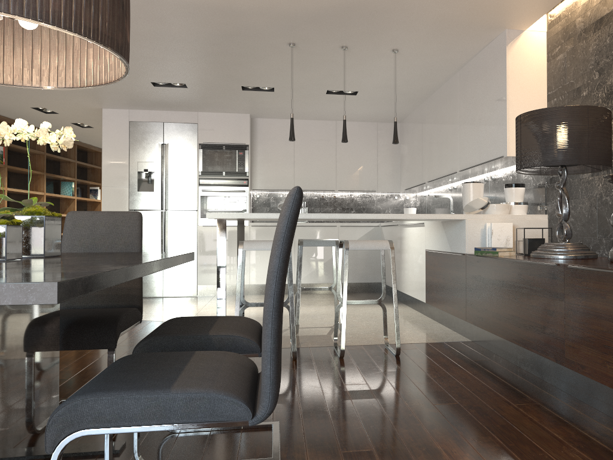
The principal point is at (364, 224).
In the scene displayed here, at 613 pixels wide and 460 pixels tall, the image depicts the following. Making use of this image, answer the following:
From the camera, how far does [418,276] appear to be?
556cm

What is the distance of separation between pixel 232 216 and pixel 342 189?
12.9 feet

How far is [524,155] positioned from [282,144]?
15.8 ft

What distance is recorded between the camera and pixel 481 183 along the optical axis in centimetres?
449

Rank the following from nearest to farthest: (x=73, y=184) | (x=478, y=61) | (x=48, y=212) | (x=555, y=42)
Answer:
(x=48, y=212)
(x=555, y=42)
(x=478, y=61)
(x=73, y=184)

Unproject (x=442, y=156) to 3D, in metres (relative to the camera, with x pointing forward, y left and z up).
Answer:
(5.87, -0.87, 0.76)

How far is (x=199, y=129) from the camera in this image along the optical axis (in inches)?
281

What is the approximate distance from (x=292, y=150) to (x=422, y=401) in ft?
18.0

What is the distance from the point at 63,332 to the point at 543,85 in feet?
12.4

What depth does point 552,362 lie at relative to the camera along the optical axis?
116 inches

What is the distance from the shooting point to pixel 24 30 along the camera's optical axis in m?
1.49

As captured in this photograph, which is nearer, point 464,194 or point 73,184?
point 464,194

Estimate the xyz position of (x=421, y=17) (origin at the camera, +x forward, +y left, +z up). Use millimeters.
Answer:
(4036, -441, 1586)

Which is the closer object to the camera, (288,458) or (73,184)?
(288,458)

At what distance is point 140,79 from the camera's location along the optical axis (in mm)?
5636

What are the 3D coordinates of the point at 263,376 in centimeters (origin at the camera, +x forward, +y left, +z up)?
(126, 24, -36)

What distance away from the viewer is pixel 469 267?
4.09 metres

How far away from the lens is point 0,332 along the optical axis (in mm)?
1635

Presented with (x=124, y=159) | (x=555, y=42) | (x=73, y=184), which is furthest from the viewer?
(x=73, y=184)

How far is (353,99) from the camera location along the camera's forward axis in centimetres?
647

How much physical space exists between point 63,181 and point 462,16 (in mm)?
7966

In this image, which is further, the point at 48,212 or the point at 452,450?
the point at 452,450

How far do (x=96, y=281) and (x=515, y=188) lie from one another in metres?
3.83
